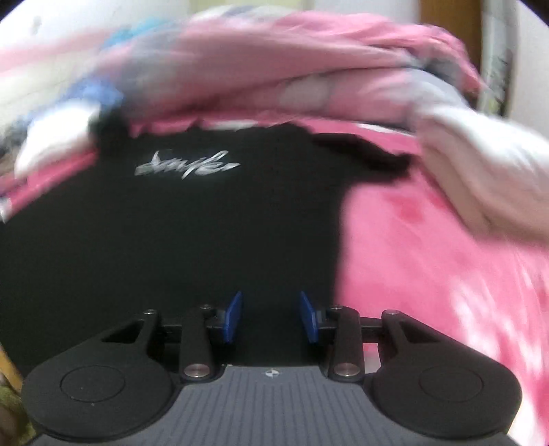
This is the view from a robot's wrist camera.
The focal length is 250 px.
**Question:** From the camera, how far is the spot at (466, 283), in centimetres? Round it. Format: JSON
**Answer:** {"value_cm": 16}

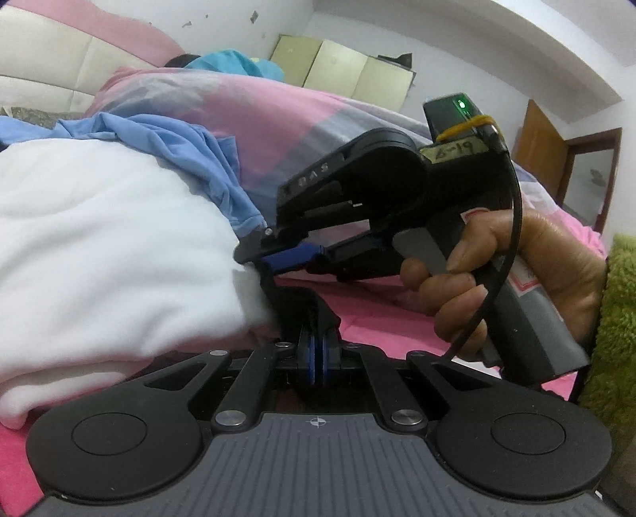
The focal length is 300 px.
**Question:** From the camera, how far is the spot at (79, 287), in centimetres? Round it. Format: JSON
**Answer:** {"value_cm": 11}

